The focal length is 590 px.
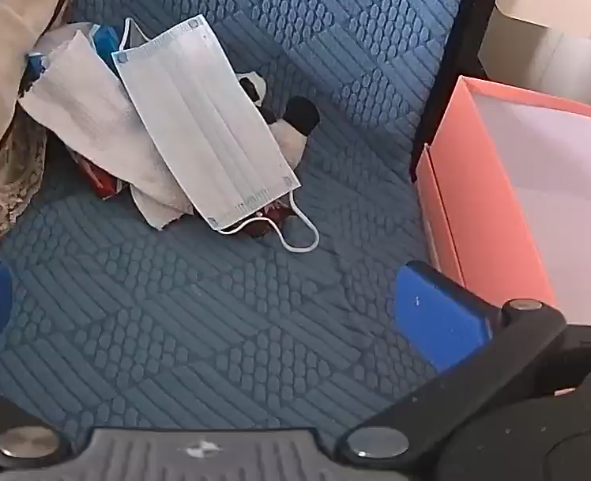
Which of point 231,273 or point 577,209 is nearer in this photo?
point 231,273

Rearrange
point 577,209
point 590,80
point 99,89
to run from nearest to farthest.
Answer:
point 99,89 < point 577,209 < point 590,80

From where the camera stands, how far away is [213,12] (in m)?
0.511

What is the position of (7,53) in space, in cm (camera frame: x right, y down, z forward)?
(-21.3, -13.5, 38.5)

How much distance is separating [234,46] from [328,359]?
304 mm

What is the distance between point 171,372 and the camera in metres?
0.395

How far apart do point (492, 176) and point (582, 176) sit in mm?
251

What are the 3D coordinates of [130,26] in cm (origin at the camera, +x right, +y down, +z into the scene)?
(-14.8, -19.3, 49.7)

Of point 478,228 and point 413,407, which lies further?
point 478,228

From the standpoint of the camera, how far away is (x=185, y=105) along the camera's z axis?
18.80 inches

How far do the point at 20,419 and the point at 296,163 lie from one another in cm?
47.9

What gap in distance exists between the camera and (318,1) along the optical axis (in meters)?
0.503

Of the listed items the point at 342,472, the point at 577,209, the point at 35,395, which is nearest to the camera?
the point at 342,472

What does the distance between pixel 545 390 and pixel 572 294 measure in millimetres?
493

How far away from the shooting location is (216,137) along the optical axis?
1.567 feet

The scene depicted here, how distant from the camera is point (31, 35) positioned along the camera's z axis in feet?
1.359

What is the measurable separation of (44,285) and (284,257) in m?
0.193

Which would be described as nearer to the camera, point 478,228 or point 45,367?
point 45,367

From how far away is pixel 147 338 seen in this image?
41.0 centimetres

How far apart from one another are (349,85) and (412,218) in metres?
0.143

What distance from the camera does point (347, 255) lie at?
1.671 ft

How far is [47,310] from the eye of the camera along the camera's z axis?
1.321ft

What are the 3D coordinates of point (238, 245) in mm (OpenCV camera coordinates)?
(-47, 4, 489)
